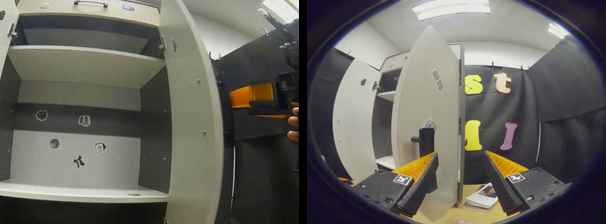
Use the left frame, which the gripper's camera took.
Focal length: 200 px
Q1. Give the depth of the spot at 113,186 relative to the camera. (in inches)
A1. From the viewpoint of this photo, the spot at 113,186 is 25.7 inches away.

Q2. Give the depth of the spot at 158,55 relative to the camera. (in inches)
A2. From the viewpoint of this photo, the spot at 158,55 is 24.7 inches away.

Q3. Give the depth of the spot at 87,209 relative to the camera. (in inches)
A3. From the viewpoint of this photo, the spot at 87,209 is 22.6 inches away.

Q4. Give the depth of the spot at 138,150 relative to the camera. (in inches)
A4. From the viewpoint of this photo, the spot at 138,150 is 28.7 inches away.

